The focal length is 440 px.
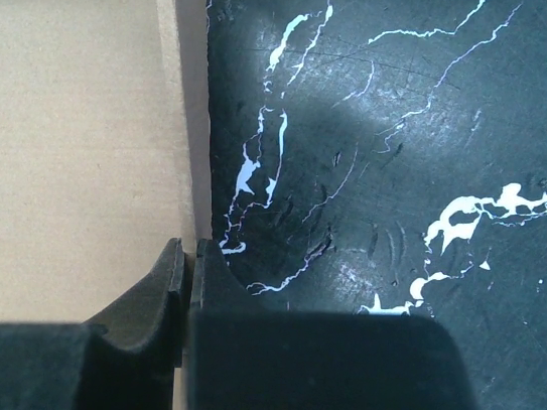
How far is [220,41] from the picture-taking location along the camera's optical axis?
0.189 m

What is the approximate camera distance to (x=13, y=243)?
0.191 meters

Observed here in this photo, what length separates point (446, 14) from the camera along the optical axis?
180 mm

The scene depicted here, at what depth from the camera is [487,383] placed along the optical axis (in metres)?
0.210

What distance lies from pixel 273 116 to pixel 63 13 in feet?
0.312

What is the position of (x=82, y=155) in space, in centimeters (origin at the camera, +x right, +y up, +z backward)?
(-8.2, 2.1, -17.7)

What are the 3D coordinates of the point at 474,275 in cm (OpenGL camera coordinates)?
(8.6, -3.0, -20.0)

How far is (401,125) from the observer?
0.190 m

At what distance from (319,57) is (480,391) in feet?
0.542

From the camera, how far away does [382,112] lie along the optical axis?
18.9 cm

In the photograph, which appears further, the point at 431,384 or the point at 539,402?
the point at 539,402

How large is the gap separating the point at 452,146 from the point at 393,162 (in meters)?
0.024

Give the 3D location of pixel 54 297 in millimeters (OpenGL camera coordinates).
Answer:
(-105, -45, -199)

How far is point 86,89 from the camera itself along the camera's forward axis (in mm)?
168

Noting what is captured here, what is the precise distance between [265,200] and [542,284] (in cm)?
12.1

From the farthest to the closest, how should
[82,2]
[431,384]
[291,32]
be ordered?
1. [291,32]
2. [82,2]
3. [431,384]

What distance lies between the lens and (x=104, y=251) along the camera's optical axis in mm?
191

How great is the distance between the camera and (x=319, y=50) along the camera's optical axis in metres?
0.186

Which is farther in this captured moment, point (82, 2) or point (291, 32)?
point (291, 32)

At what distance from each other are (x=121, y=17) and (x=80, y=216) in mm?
86

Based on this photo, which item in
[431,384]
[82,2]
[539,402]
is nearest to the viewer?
[431,384]

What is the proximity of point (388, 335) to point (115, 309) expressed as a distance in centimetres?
6.3

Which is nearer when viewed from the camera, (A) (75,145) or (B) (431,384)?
(B) (431,384)
